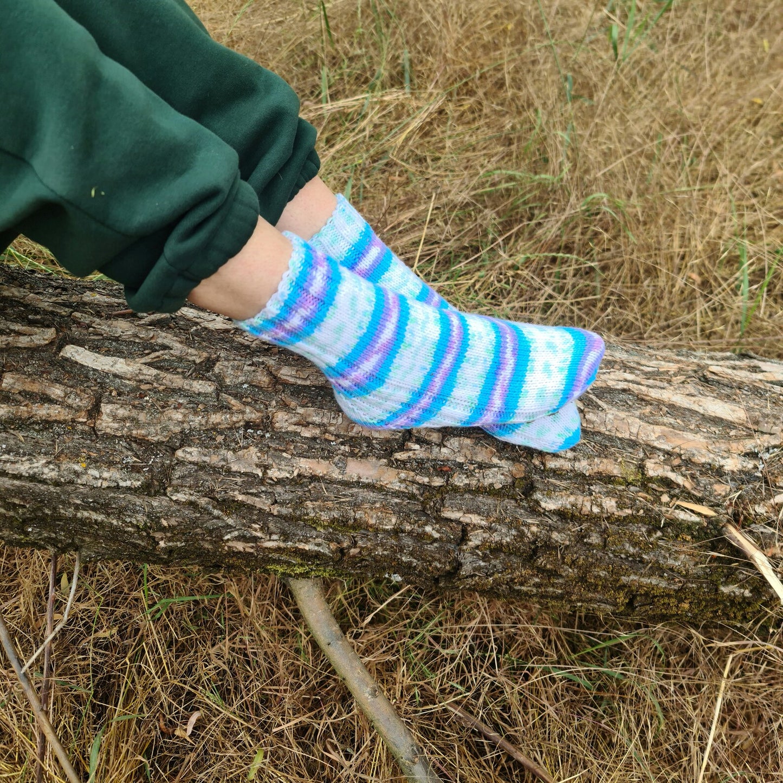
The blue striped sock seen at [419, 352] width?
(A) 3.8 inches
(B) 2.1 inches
A
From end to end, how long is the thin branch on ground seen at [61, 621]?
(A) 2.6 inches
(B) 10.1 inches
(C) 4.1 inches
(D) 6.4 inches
C
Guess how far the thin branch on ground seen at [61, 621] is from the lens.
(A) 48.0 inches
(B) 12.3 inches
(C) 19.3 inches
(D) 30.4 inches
D
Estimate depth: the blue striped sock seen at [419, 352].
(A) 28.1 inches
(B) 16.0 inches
A
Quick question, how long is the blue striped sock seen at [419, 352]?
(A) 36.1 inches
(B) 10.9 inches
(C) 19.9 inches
B
